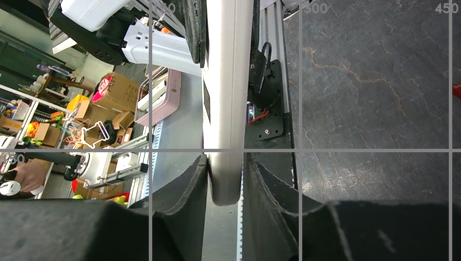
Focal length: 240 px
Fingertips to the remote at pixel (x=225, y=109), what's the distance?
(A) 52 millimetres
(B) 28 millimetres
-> (A)
